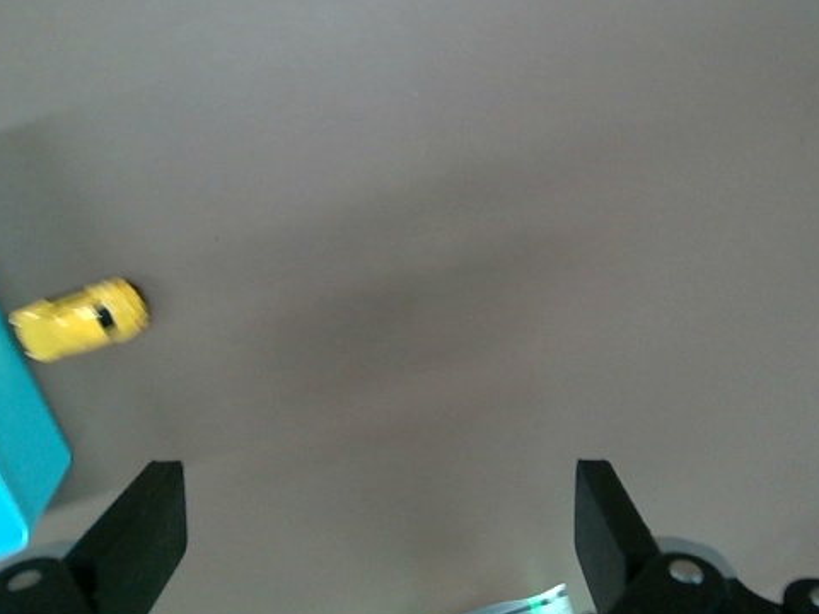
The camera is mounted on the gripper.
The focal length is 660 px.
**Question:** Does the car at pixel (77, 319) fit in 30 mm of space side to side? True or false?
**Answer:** false

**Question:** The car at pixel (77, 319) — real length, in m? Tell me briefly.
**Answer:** Physically, the car at pixel (77, 319) is about 0.102 m in length.

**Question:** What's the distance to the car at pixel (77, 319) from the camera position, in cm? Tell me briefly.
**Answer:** The camera is separated from the car at pixel (77, 319) by 53.6 cm.

